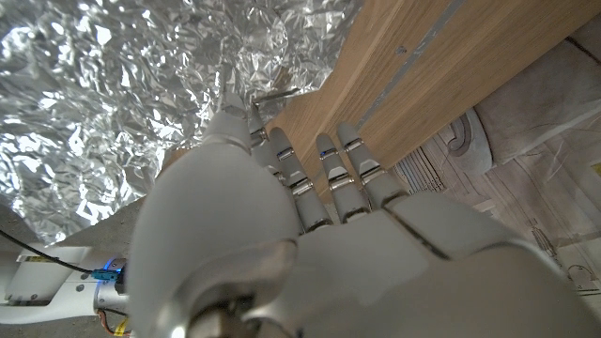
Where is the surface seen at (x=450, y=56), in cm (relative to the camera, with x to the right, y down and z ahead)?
(24.7, -17.3, 33.5)

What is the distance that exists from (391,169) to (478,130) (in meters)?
0.271

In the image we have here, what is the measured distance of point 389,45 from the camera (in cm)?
29.6

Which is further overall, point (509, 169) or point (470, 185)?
point (470, 185)

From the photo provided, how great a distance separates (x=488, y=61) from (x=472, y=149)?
203 mm

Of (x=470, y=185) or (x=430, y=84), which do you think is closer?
(x=430, y=84)

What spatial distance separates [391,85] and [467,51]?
0.117 metres

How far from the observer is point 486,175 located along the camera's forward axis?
47.3 centimetres

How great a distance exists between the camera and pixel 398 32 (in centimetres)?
28.1

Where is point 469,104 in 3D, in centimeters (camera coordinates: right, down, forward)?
(38.4, -14.2, 46.4)

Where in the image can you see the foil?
[113,122]

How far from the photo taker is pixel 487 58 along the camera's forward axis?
0.355 metres

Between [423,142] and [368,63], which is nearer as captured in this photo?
[368,63]

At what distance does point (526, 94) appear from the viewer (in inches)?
15.90

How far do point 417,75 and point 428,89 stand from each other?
0.056 metres

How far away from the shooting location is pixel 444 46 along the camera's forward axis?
1.039 ft

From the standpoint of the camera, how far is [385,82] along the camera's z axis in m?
0.354

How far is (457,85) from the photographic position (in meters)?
0.401
